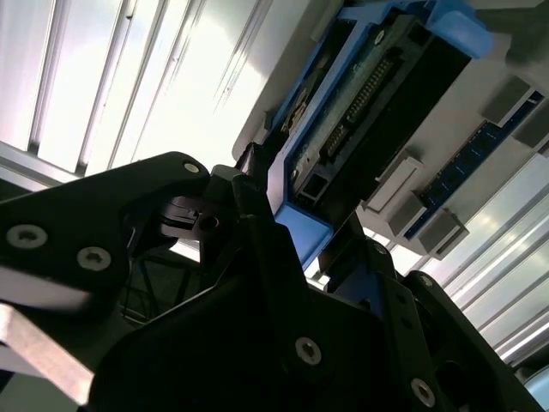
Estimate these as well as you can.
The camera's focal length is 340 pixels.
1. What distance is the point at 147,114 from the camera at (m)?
0.266 m
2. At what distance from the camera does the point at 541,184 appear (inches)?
11.4 in
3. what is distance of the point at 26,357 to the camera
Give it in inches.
2.4 in
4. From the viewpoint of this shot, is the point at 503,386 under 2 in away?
no
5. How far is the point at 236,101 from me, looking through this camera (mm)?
259 mm
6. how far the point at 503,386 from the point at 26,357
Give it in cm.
10.2 cm
